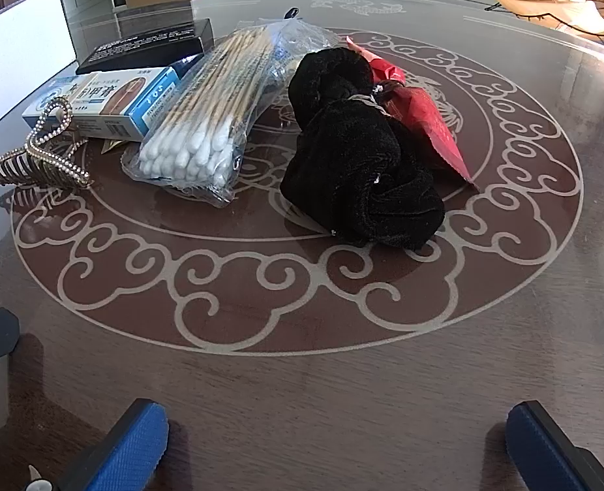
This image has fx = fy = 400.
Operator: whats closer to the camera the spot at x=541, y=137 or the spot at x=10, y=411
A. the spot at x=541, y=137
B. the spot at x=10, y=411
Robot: B.
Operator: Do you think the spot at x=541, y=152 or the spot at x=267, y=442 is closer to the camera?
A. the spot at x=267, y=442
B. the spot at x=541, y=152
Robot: A.
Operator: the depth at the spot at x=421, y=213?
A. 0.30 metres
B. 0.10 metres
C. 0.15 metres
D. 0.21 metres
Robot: C.
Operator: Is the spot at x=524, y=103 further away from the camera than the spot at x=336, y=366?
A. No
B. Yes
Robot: B.
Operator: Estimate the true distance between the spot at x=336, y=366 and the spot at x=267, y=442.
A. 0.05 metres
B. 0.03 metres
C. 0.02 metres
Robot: B.
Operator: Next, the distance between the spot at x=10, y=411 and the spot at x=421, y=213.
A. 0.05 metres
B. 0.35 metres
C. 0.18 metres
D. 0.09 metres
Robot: C.
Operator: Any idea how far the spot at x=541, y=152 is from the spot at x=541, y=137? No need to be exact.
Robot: 0.02 metres
